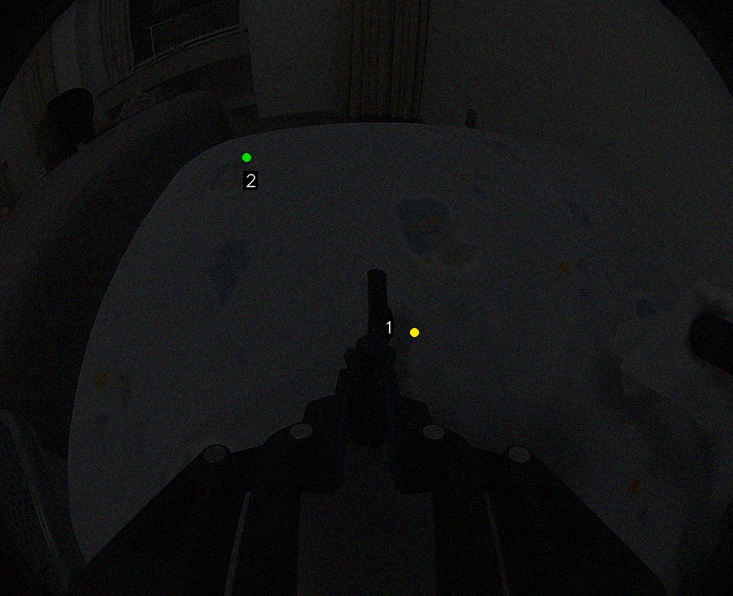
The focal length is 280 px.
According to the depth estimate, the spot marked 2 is 11 in from the camera.
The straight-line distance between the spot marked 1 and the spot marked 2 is 11 in.
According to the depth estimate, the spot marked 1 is 6 in from the camera.
